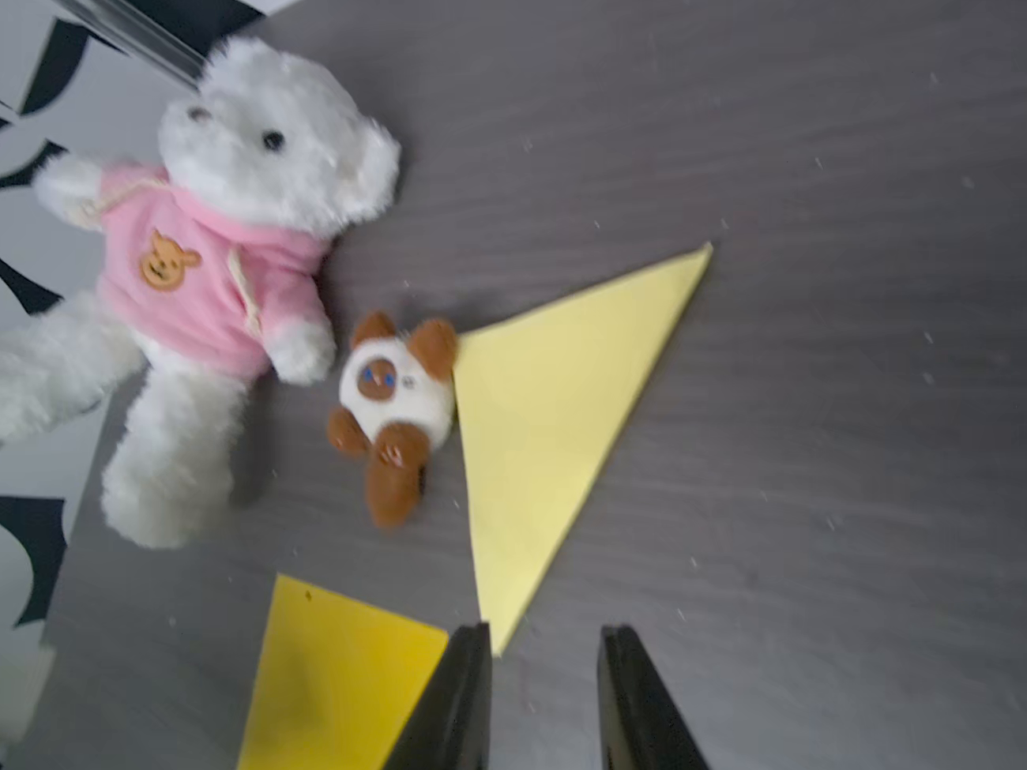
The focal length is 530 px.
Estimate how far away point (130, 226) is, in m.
0.345
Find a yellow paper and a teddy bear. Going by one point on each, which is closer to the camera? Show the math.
Yellow paper: pixel (552, 371), depth ≈ 26.1 cm
Teddy bear: pixel (220, 227), depth ≈ 33.7 cm
Comparison: 26.1 < 33.7
Closer to the camera: yellow paper
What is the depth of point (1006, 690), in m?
0.163
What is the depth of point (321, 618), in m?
0.316
